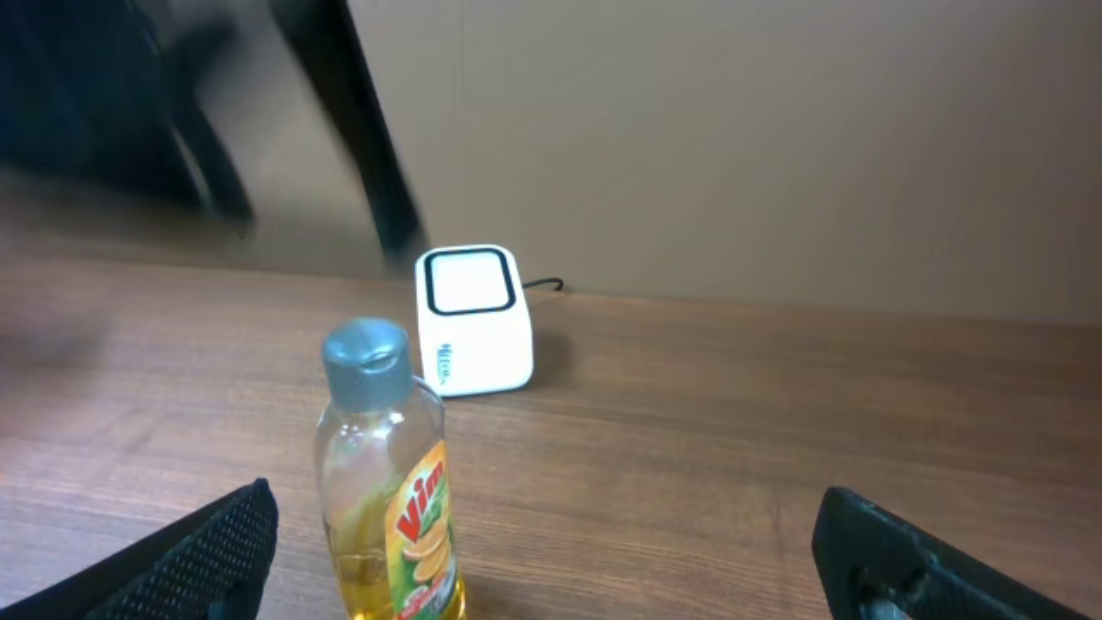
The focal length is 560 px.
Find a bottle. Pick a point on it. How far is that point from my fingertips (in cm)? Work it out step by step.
Where the fingertips would meet: at (544, 514), depth: about 9.5 cm
Bottle: at (381, 455), depth: about 20.8 cm
Ahead = object depth - fingertip depth = 20.8 - 9.5 = 11.3 cm
Right of the fingertips: about -6.1 cm
Down from the fingertips: about 2.0 cm
Straight-line distance = sqrt(ahead^2 + right^2 + down^2) = sqrt(11.3^2 + (-6.1)^2 + 2.0^2) = 13.0 cm
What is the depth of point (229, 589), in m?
0.082
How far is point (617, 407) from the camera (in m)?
0.439
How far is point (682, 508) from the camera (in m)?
0.343
